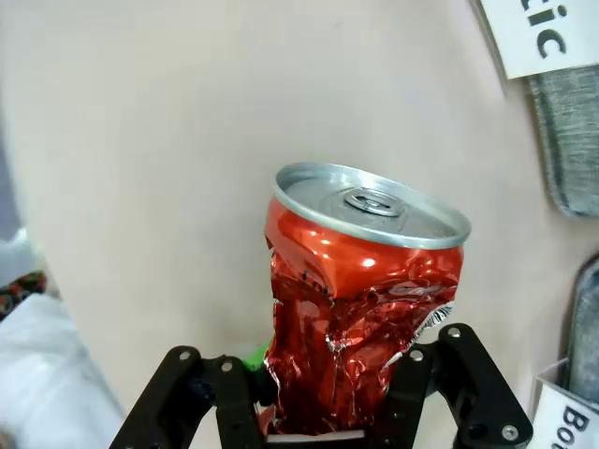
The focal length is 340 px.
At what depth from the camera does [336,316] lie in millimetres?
95

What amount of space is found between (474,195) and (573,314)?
0.120 meters

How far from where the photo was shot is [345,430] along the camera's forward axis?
0.092 m

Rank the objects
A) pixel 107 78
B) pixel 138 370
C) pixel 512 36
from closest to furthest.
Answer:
pixel 512 36 < pixel 107 78 < pixel 138 370

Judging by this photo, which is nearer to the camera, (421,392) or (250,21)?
(421,392)

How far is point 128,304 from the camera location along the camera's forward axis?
0.189 metres

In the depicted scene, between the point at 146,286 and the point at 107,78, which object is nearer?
the point at 107,78

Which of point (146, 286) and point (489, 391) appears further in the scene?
point (146, 286)

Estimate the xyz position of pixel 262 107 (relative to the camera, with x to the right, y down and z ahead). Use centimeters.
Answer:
(-1.8, -6.0, 15.7)

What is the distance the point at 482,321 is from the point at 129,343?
0.735 feet

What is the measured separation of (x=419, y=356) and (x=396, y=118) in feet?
0.362

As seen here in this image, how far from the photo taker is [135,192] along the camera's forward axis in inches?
6.74

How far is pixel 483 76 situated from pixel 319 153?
0.320 ft

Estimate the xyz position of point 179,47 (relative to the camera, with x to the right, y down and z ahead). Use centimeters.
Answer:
(-6.2, -9.4, 15.1)

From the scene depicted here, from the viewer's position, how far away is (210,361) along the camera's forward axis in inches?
4.45

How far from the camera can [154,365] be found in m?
0.200

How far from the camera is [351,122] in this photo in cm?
15.7

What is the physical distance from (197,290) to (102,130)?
0.349ft

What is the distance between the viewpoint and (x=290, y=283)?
102 millimetres

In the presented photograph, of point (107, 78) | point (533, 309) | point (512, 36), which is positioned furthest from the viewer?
point (533, 309)

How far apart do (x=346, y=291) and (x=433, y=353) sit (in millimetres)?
45

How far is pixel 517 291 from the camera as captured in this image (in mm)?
174

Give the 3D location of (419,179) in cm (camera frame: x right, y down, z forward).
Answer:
(6.0, -2.5, 16.2)
